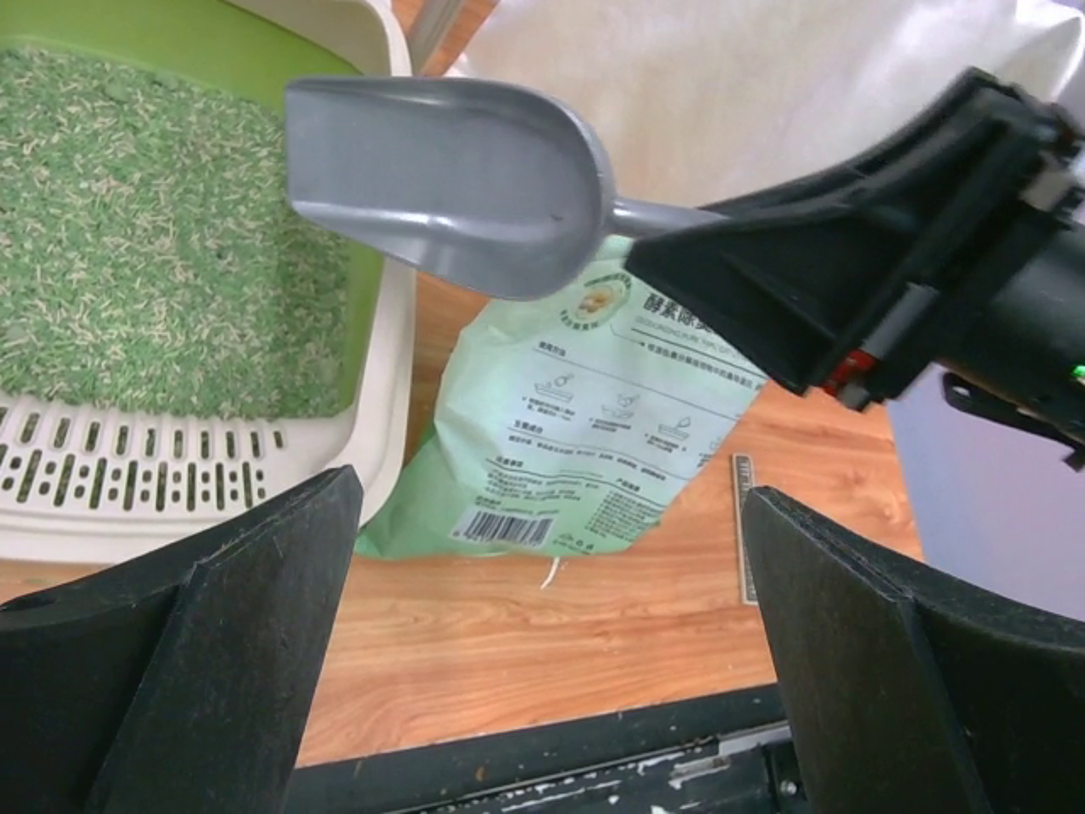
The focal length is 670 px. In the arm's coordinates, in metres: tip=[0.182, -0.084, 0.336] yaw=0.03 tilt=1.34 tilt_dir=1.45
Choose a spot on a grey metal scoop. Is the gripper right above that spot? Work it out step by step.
Grey metal scoop: pixel (472, 178)
Spot straight below the gripper: (270, 623)
Offset right in the picture ≈ 0.001 m
Offset up in the picture ≈ 0.149 m
Picture right, in the arm's axes = (cos(yaw), sin(yaw)) = (cos(0.03), sin(0.03)) = (1.000, 0.030)
Picture up, in the arm's axes = (-sin(yaw), cos(yaw)) = (-0.030, 1.000)
Move = offset right × picture right + offset up × picture up = 0.001 × (1.000, 0.030) + 0.149 × (-0.030, 1.000) = (-0.003, 0.149) m
Goal = tip + move = (0.182, -0.084) + (-0.003, 0.149) = (0.179, 0.065) m
Length of the move = √((-0.003)² + 0.149²) = 0.149 m
Lined up (within 0.02 m)? 0.149 ≥ 0.02, so no
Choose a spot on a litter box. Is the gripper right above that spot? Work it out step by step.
Litter box: pixel (99, 484)
Spot straight below the gripper: (270, 623)
Offset right in the picture ≈ -0.102 m
Offset up in the picture ≈ 0.047 m
Picture right, in the arm's axes = (cos(yaw), sin(yaw)) = (cos(0.03), sin(0.03)) = (1.000, 0.030)
Picture up, in the arm's axes = (-sin(yaw), cos(yaw)) = (-0.030, 1.000)
Move = offset right × picture right + offset up × picture up = -0.102 × (1.000, 0.030) + 0.047 × (-0.030, 1.000) = (-0.103, 0.044) m
Goal = tip + move = (0.182, -0.084) + (-0.103, 0.044) = (0.079, -0.040) m
Length of the move = √((-0.103)² + 0.044²) = 0.112 m
Lined up (within 0.02 m)? 0.112 ≥ 0.02, so no
